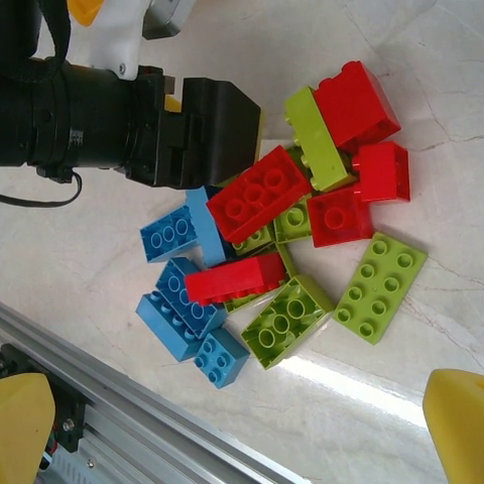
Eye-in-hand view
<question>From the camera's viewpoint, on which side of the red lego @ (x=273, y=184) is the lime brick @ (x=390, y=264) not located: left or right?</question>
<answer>Left.</answer>
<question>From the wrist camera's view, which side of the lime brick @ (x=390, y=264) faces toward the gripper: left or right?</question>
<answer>Left.</answer>
